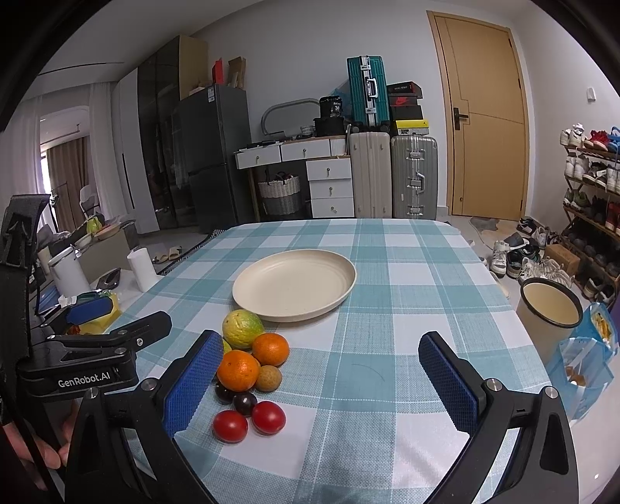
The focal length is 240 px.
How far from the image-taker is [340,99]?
57.88 inches

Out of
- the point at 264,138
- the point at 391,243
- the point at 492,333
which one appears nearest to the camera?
the point at 492,333

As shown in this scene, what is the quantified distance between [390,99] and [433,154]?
56.9cm

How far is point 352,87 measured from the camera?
4.504ft

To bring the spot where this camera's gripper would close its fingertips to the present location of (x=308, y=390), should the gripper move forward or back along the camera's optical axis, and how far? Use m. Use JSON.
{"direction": "forward", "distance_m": 0.091}

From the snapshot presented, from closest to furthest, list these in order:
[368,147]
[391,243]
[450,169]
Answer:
1. [391,243]
2. [368,147]
3. [450,169]

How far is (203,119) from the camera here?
162.8cm

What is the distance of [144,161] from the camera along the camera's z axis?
80.33 inches

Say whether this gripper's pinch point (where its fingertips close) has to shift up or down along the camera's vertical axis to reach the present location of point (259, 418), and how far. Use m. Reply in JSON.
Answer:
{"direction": "down", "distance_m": 0.092}

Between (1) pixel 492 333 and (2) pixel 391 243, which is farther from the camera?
(2) pixel 391 243

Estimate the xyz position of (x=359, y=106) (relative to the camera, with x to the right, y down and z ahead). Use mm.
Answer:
(277, -1195, 1439)

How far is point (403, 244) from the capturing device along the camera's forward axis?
505mm

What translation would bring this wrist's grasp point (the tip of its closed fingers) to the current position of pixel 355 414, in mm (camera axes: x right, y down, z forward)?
(31, 99, 61)

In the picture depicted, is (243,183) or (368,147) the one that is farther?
(243,183)

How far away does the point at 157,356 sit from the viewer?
26.2cm

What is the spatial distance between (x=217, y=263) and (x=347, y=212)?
1468mm

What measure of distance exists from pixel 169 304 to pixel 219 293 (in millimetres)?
106

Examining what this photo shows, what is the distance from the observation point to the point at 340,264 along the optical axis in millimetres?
410

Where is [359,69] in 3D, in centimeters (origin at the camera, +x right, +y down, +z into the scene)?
(28.0, -145.7, 127.7)

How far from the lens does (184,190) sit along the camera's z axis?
217.0cm

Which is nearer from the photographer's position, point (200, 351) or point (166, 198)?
point (200, 351)

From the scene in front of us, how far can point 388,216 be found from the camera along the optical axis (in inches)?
69.03

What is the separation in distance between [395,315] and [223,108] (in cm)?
218.2

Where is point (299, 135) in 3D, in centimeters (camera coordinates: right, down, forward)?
(-18.5, -114.9, 181.6)

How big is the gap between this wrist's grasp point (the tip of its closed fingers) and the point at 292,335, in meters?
0.176

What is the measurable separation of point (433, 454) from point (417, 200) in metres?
1.729

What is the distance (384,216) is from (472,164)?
1.102 metres
